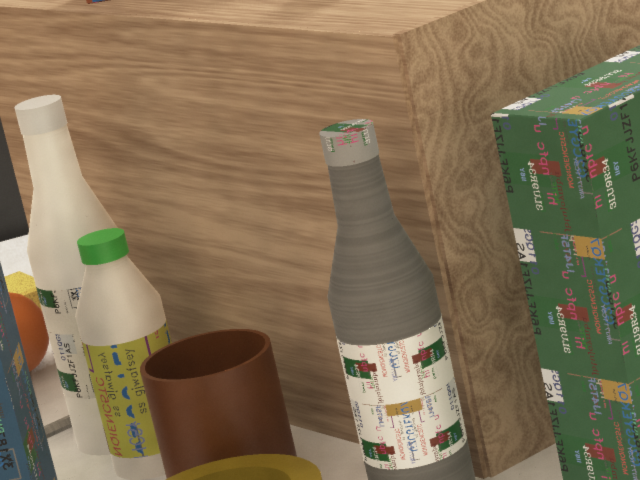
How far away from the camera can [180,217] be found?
1642 mm

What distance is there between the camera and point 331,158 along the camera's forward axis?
1379mm

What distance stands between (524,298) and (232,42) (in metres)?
0.234

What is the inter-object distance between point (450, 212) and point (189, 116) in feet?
0.749

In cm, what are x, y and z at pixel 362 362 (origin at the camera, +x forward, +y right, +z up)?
(140.0, 2.3, -6.7)

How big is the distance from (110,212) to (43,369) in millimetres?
174

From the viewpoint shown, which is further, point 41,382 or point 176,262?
point 41,382

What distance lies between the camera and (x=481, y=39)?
143.5cm

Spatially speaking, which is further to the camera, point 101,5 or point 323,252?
point 101,5

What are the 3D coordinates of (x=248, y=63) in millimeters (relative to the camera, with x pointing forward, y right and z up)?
(1519, -43, 105)

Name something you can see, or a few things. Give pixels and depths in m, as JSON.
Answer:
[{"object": "bottle", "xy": [389, 324], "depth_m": 1.387}]

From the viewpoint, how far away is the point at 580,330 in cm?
137.1

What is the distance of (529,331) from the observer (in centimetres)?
148.3

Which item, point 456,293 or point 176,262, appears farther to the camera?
point 176,262

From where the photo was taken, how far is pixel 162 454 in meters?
1.508

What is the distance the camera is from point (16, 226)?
2.187 meters

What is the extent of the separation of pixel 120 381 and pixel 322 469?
13.8 cm

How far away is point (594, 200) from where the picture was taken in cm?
132.7
